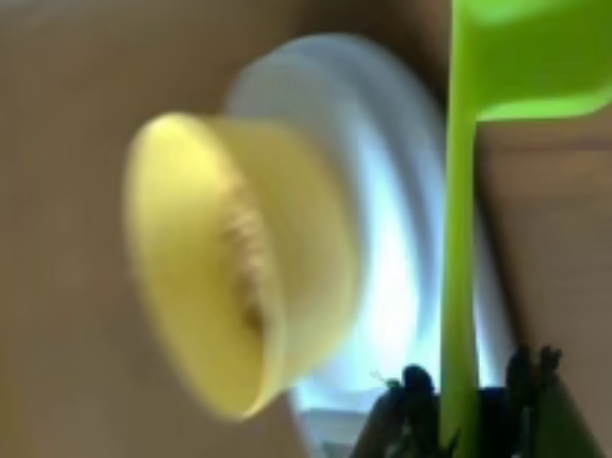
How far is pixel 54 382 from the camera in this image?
3.000ft

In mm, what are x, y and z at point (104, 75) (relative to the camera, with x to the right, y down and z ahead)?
(-131, -103, 651)

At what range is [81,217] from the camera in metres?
0.755

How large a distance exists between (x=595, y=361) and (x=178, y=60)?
1.031 feet

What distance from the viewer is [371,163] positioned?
1.135 ft

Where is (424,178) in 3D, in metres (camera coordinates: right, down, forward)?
(0.043, -0.018, 0.343)

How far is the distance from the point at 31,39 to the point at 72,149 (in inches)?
3.92

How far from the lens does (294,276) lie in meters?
0.338

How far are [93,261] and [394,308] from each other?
0.442 metres

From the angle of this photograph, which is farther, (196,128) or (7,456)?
(7,456)

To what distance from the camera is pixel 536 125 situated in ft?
1.058

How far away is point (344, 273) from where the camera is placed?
14.04 inches

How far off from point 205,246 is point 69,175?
356mm

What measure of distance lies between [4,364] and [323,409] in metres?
0.692

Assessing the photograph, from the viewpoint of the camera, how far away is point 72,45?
69.4cm

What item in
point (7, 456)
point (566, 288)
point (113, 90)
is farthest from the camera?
point (7, 456)

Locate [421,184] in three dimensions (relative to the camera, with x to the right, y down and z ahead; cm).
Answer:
(4.2, -1.6, 34.3)

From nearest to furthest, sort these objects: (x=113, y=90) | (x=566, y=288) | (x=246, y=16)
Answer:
(x=566, y=288) → (x=246, y=16) → (x=113, y=90)

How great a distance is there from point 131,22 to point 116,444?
0.361m

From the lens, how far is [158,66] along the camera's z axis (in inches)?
22.80

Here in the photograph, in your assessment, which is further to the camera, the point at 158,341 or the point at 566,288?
the point at 158,341

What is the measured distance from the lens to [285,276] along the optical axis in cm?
33.5

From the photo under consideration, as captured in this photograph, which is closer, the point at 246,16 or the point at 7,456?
the point at 246,16
